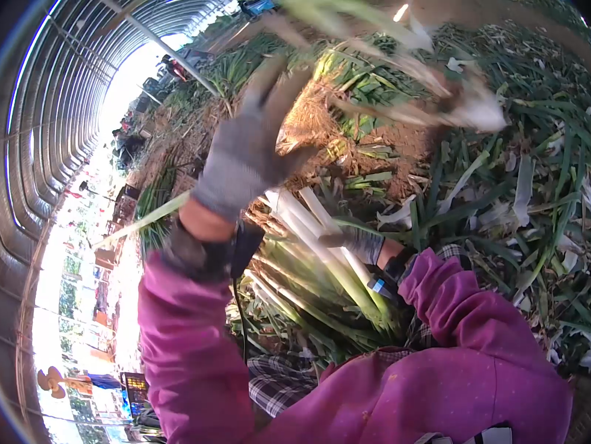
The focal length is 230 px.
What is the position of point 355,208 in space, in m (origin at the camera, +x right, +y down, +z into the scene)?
(0.270, -0.060, 1.005)

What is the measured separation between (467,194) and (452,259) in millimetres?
571

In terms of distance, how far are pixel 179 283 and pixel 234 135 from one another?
0.14 m

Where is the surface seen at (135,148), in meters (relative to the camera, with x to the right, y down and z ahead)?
(-3.473, -1.608, 3.848)

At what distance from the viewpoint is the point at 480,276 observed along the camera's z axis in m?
0.62

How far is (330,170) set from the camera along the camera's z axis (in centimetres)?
115.5

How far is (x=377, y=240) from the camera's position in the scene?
0.40m

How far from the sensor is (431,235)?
29.72 inches

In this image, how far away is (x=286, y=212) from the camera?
15.53 inches

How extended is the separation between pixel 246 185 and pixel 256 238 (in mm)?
79

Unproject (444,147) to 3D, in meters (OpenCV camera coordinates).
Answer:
(0.664, -0.342, 0.822)

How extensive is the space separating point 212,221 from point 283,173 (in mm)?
82

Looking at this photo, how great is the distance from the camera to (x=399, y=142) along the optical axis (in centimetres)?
102.3

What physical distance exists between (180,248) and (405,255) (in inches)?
13.88

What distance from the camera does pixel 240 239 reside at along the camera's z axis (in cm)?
24.4

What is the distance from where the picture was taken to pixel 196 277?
206mm

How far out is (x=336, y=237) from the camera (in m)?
0.41
